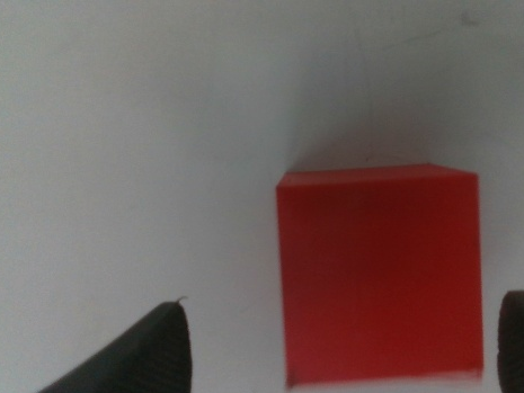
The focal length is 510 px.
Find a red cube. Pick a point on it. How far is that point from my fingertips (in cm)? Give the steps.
Where the fingertips would meet: at (350, 327), depth ≈ 11.9 cm
Red cube: at (380, 270), depth ≈ 12.2 cm
Ahead = object depth - fingertip depth = 12.2 - 11.9 = 0.3 cm
Right of the fingertips ≈ 0.7 cm
Down from the fingertips ≈ -1.3 cm
Distance = √(ahead² + right² + down²) = √(0.3² + 0.7² + (-1.3)²) = 1.5 cm
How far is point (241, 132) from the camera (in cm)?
16.3
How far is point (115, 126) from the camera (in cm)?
16.2
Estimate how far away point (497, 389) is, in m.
0.181
